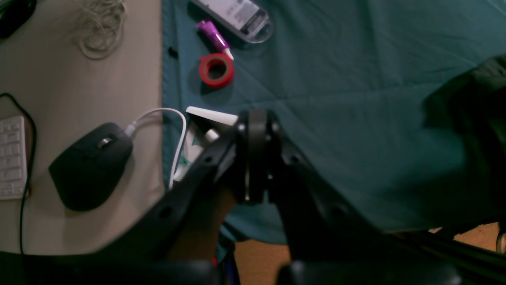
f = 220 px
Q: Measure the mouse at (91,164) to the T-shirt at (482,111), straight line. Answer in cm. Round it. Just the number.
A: 49
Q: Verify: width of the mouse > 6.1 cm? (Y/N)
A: Y.
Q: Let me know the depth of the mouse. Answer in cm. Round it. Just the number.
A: 27
